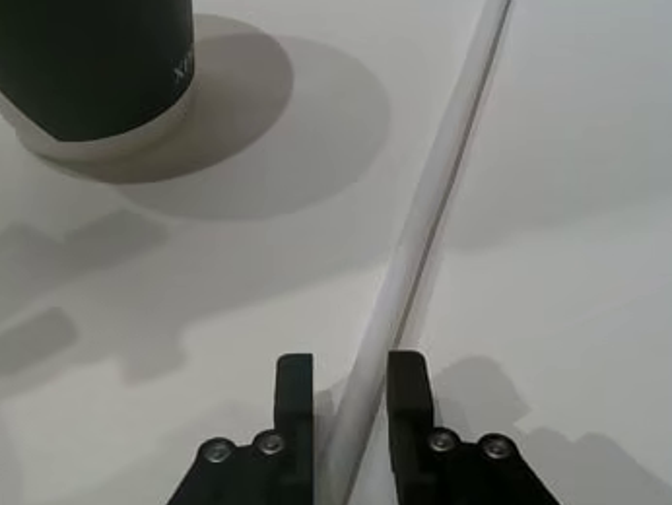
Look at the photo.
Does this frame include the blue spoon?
no
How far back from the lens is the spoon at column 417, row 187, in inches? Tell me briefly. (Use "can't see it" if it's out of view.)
can't see it
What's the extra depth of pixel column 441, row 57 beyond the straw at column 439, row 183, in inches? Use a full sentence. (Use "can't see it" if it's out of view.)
Pixel column 441, row 57 is more remote from the camera than the straw at column 439, row 183 by 1.6 inches.
